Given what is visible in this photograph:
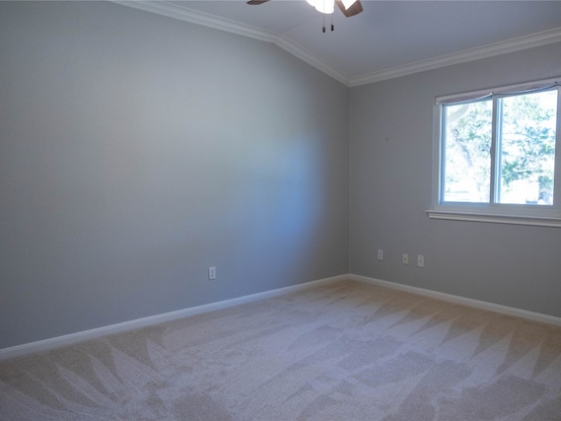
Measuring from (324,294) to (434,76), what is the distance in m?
2.70

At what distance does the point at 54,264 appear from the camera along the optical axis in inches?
115

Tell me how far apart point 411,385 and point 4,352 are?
9.25 ft

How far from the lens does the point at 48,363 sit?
2693 millimetres

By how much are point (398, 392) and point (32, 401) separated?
2156 millimetres

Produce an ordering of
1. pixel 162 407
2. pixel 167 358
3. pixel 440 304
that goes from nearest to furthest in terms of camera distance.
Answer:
pixel 162 407 → pixel 167 358 → pixel 440 304

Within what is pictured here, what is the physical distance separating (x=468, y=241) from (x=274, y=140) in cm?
231

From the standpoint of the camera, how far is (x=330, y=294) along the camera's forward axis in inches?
172

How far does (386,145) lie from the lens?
4.59 meters

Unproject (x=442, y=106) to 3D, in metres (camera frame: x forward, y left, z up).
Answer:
(4.10, -1.75, 1.12)

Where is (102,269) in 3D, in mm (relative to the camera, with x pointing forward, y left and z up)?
(3153, 1463, -485)

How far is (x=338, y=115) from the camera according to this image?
487 cm

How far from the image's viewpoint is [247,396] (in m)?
2.27

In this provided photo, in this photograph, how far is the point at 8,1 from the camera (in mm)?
2671

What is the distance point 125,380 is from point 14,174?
1.65 m

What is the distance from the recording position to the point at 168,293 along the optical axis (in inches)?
139

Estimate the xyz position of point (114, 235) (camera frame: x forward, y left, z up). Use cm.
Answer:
(321, 138, -21)

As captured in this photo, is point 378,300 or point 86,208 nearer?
point 86,208

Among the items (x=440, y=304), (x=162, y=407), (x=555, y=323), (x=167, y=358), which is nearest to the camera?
(x=162, y=407)

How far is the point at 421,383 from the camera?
2.42 metres

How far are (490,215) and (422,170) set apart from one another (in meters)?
0.87

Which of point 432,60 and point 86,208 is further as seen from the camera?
point 432,60

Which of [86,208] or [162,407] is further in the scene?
[86,208]
